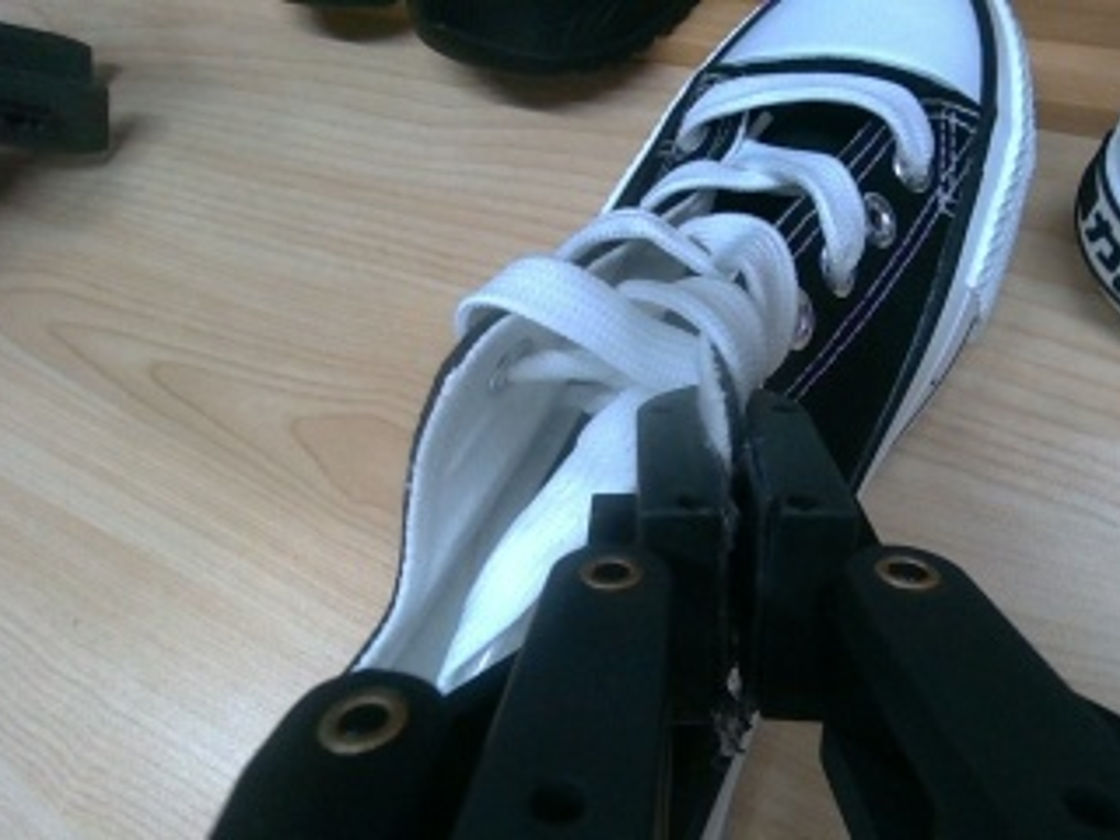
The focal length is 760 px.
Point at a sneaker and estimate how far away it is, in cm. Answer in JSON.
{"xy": [530, 36], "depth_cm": 21.2}
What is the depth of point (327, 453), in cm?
20.4
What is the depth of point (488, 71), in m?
0.256
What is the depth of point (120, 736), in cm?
18.1
